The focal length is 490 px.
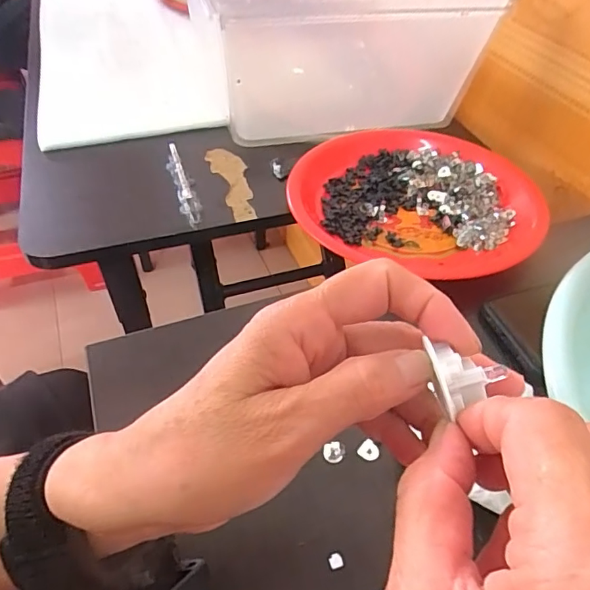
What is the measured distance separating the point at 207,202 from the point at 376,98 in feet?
0.820

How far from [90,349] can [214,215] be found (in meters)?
0.174

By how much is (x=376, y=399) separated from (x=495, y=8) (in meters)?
0.459

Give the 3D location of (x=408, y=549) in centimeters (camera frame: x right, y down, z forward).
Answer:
(3.0, 6.8, 13.2)

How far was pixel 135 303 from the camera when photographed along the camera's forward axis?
1.619 ft

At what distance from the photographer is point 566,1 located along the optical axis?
477 mm

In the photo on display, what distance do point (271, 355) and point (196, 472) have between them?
0.043 metres

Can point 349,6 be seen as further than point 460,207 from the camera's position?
No

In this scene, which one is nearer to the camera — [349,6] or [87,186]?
[349,6]

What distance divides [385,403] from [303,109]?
50.7 cm

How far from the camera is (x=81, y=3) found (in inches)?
31.03

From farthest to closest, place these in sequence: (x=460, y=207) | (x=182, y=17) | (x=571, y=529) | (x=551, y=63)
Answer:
(x=182, y=17), (x=551, y=63), (x=460, y=207), (x=571, y=529)

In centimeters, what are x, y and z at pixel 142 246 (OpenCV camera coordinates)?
(-13.7, -4.4, 44.4)

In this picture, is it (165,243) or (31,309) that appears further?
(31,309)

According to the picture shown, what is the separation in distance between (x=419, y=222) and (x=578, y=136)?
208 millimetres

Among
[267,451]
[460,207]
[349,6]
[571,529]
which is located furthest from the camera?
[460,207]

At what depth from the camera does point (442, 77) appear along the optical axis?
566 mm

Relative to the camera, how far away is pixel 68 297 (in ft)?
4.306

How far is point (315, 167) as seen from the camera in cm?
49.5

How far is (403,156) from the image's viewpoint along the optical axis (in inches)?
20.64

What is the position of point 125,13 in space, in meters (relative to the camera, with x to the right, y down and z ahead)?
(-0.269, -0.445, 0.782)

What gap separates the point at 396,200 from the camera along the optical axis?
476mm

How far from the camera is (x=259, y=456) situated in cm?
15.3
